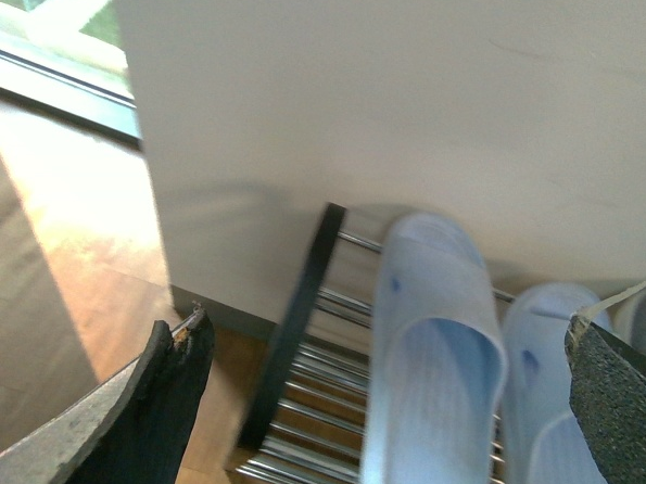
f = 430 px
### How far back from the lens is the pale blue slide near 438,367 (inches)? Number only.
12.2

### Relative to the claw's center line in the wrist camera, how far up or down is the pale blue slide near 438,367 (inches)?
6.6 down

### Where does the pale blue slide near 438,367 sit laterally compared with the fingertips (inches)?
2.2 right

